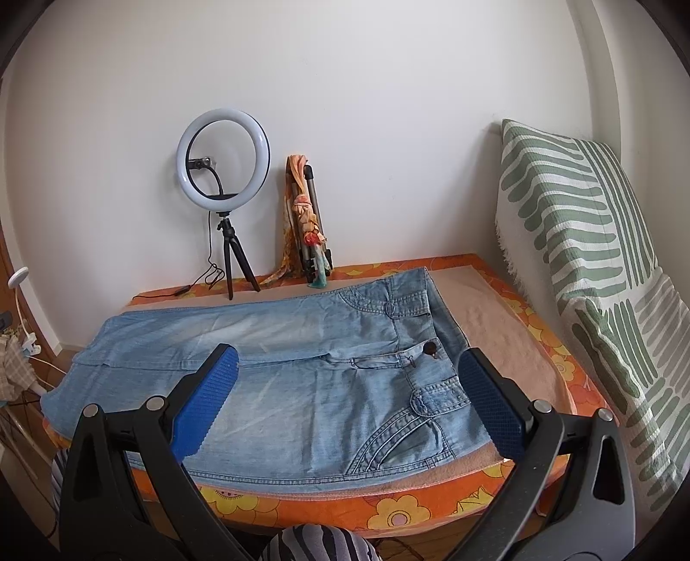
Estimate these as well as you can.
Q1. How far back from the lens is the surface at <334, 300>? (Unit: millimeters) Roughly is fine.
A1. 590 mm

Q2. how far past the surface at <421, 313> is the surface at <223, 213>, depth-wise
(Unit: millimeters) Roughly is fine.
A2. 96 mm

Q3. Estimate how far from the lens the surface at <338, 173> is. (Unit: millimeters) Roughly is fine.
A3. 648 mm

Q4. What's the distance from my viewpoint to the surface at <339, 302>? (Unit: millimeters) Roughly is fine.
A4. 583 mm

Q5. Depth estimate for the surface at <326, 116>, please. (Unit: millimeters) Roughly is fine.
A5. 578 mm

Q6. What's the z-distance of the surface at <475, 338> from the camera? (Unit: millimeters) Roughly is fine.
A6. 445 mm

